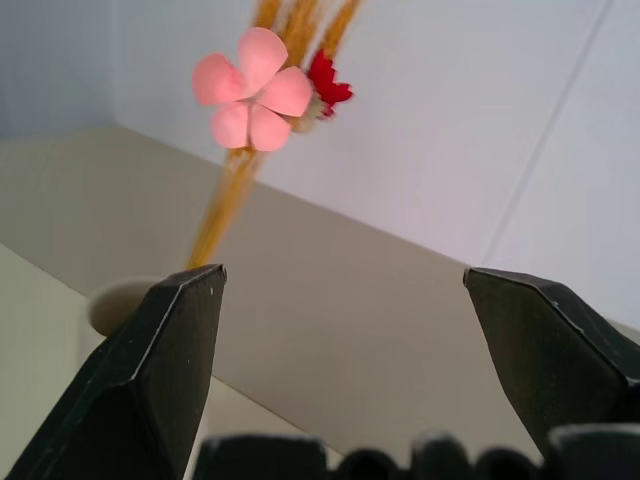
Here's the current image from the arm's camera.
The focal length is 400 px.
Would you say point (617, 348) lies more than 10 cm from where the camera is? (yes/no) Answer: no
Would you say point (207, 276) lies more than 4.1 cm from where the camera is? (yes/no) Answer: yes
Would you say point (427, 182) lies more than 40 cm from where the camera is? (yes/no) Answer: yes
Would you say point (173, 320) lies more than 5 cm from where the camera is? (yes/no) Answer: yes
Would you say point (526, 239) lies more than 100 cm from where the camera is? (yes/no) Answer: no
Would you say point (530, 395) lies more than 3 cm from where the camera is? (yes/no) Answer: yes
